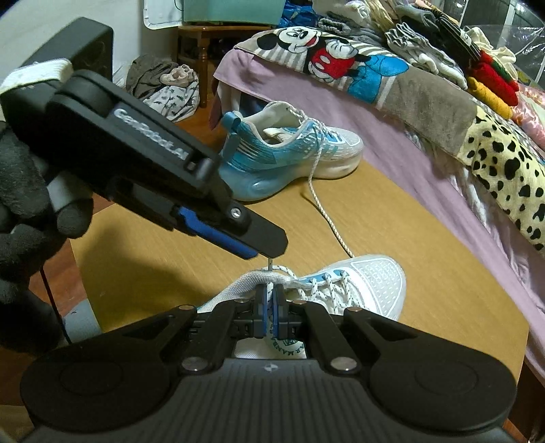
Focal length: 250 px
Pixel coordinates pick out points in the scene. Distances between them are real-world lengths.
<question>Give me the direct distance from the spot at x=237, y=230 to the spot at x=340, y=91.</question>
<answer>approx 505 millimeters</answer>
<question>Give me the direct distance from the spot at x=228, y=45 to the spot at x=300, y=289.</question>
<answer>approx 1300 millimeters</answer>
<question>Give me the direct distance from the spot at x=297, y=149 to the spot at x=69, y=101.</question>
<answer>approx 275 millimeters</answer>
